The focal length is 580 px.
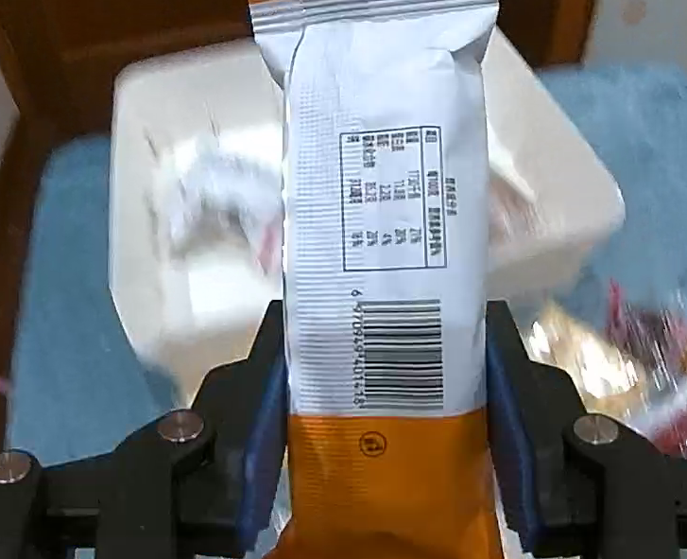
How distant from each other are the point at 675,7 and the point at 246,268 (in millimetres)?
855

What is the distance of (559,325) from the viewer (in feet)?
1.138

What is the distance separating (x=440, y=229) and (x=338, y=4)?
0.051 meters

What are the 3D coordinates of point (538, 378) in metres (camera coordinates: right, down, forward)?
(0.032, 0.017, 0.093)

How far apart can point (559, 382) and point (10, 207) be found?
1.579 m

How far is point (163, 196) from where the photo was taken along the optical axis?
468 millimetres

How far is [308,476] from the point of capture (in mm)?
102

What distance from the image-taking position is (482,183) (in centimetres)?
9.9

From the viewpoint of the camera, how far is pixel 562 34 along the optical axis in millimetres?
801

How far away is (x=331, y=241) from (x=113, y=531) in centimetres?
5.9

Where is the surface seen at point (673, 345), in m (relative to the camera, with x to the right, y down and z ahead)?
(0.217, 0.052, 0.343)

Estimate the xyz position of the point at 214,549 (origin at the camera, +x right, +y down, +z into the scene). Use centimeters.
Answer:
(-1.8, 3.8, 7.4)

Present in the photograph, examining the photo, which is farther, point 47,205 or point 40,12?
point 40,12

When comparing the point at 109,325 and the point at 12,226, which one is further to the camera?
the point at 12,226

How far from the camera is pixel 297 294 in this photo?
0.100 meters

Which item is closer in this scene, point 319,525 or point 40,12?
point 319,525

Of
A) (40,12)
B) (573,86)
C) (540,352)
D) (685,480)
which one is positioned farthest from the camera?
(40,12)

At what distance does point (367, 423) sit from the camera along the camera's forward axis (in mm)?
99

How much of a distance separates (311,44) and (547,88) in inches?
19.08

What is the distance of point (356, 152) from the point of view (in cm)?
9.9

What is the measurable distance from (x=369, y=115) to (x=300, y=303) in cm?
3.5

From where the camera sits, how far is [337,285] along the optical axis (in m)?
0.099

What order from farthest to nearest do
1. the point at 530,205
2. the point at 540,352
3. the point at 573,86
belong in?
the point at 573,86 → the point at 530,205 → the point at 540,352
